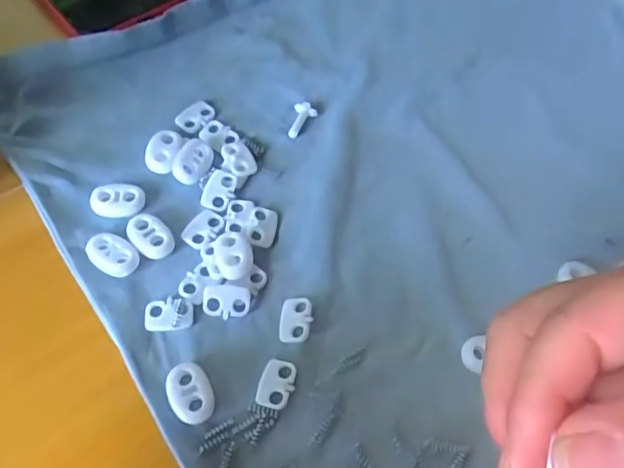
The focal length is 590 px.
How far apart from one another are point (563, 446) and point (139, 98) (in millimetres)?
239

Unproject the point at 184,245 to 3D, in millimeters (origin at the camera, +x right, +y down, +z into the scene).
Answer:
(-54, 5, 248)

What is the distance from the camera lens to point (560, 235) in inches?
10.42

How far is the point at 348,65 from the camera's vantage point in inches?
12.10

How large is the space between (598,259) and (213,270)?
0.165 m

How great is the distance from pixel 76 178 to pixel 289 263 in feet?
0.335

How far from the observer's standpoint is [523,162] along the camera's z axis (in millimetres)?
290

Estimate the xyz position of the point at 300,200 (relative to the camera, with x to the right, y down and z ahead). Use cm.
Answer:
(-0.5, -1.5, 25.9)

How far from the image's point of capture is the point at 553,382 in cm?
14.5

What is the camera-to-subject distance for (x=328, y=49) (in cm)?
31.1

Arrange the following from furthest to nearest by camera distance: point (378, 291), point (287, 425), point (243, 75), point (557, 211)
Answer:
point (243, 75) > point (557, 211) > point (378, 291) > point (287, 425)

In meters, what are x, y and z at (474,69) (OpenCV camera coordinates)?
(0.087, -0.089, 0.317)

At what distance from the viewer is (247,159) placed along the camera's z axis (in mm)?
266

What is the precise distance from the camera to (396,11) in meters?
0.329

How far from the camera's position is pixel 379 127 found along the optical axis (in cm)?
28.6

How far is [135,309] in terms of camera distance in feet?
0.758

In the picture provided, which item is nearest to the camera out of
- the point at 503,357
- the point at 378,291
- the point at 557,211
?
the point at 503,357

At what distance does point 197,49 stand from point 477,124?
0.150 metres

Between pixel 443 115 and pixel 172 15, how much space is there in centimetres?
14.6

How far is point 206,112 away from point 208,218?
0.059 metres

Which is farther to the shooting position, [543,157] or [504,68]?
[504,68]

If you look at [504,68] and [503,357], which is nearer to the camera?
[503,357]

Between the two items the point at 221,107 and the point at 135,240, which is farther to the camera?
the point at 221,107
